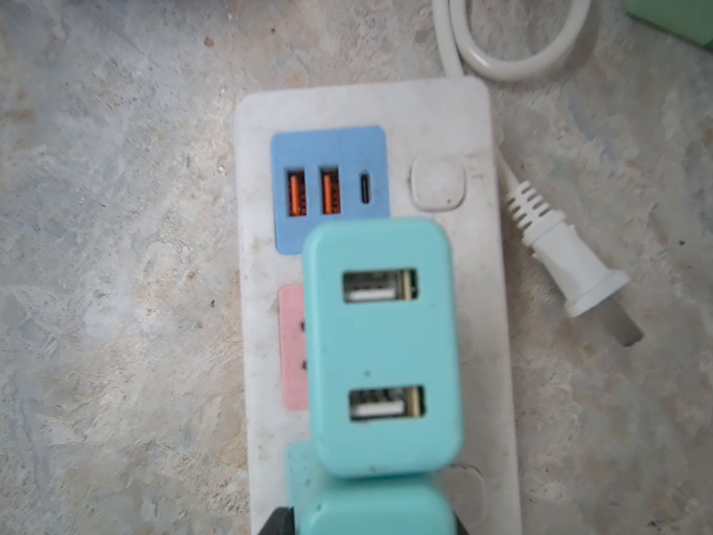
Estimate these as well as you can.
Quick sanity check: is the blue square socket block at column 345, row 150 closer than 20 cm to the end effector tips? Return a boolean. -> True
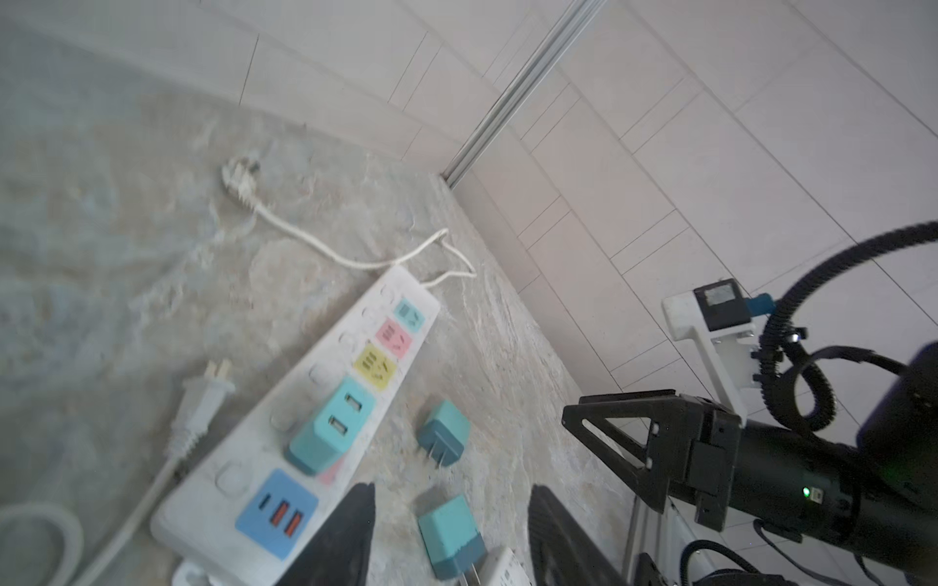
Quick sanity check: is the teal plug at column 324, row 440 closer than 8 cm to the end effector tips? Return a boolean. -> False
